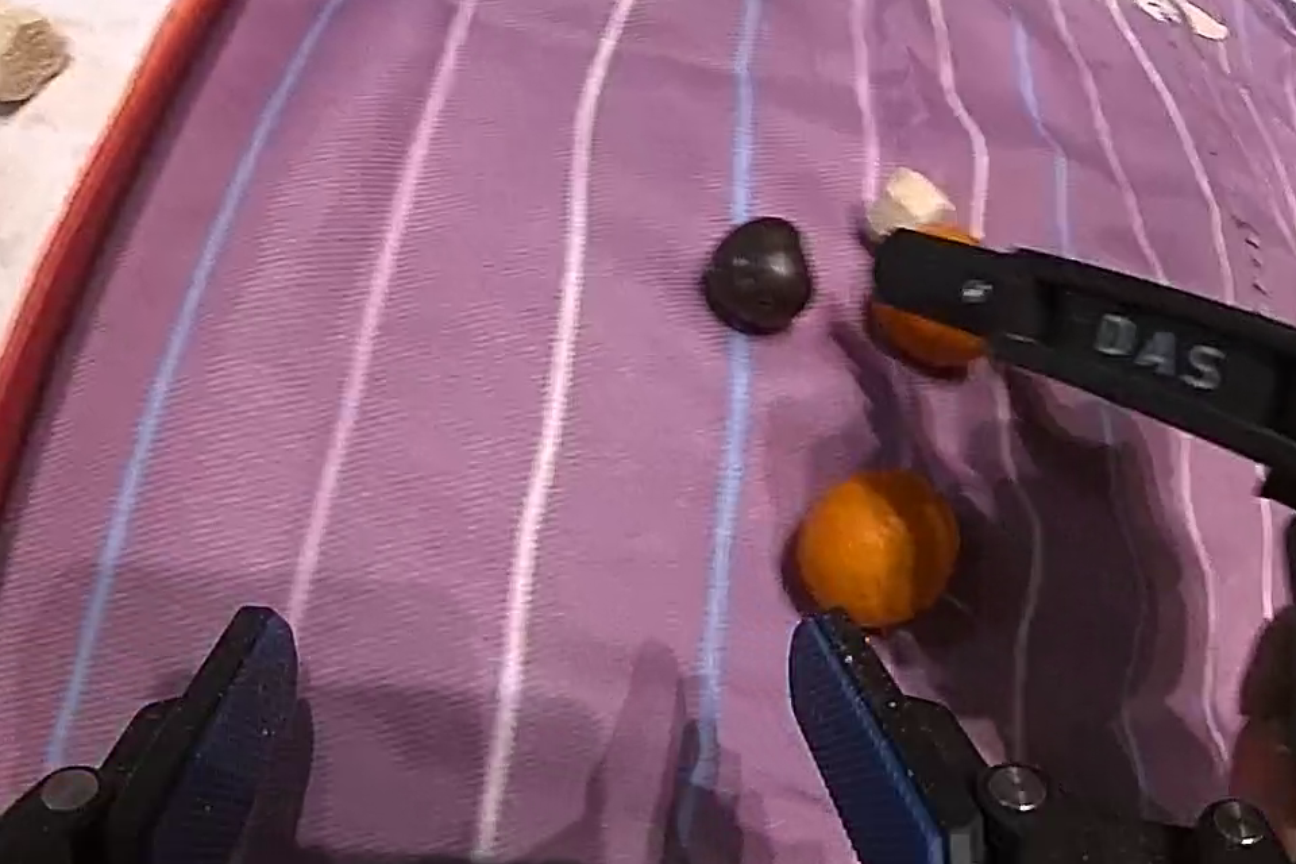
Input: How far off is the dark fruit near (753, 285) from whoever took this picture? Tell me briefly.
Output: 19.1 centimeters.
Input: Jaw opening for the dark fruit near (753, 285)? Tell me briefly.
Output: Probably around 2.6 centimeters.
